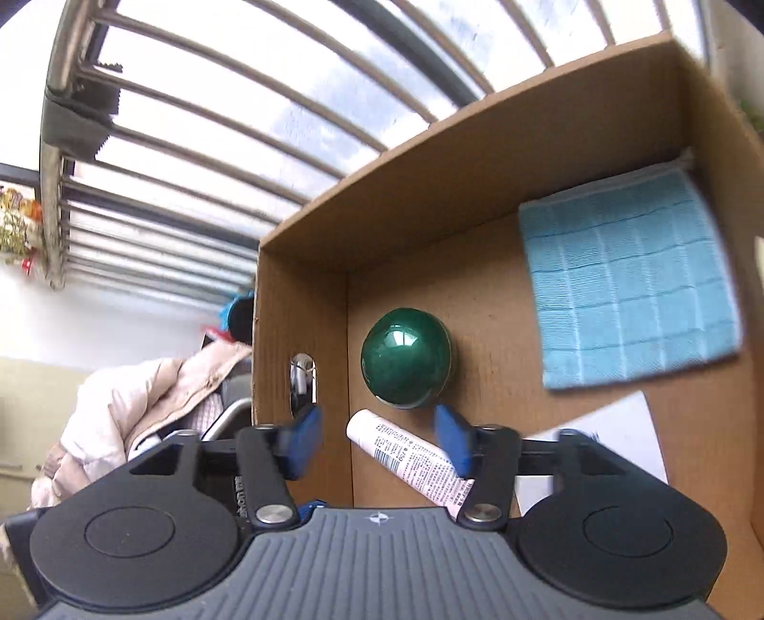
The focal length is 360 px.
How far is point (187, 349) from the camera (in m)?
1.387
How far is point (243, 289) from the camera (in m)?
1.250
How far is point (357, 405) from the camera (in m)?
0.334
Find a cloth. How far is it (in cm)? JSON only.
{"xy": [625, 281], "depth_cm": 18.1}
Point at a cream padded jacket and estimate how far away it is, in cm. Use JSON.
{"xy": [143, 395], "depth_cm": 52.0}
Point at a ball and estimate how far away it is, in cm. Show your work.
Location: (406, 365)
Edge pixels: (388, 404), (425, 312)
Size in the image = sqrt((425 - 388)^2 + (404 - 312)^2) = 99 px
Actual size: about 7.2 cm
Depth = focal length * actual size / size in the image = 360 * 7.2 / 99 = 26.2 cm
